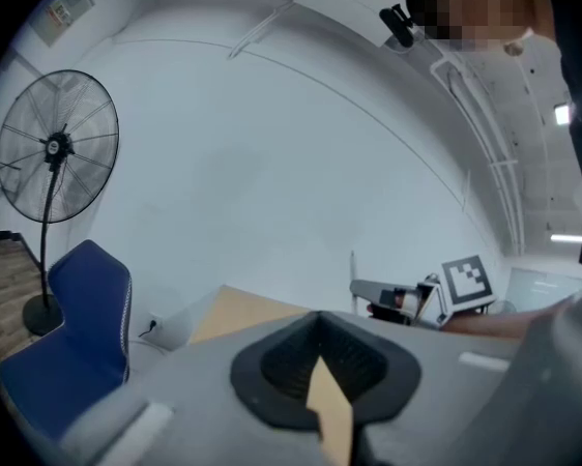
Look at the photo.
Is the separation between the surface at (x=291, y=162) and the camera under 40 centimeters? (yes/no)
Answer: No
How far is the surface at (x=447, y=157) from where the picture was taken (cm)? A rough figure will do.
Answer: Around 114 centimeters
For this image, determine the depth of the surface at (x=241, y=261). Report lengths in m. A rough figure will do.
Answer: Around 0.79 meters
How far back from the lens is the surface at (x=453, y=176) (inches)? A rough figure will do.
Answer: Around 46 inches
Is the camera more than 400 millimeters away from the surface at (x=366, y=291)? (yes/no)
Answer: No
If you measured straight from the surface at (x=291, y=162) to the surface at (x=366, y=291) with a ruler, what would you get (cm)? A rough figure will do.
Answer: Around 80 centimeters
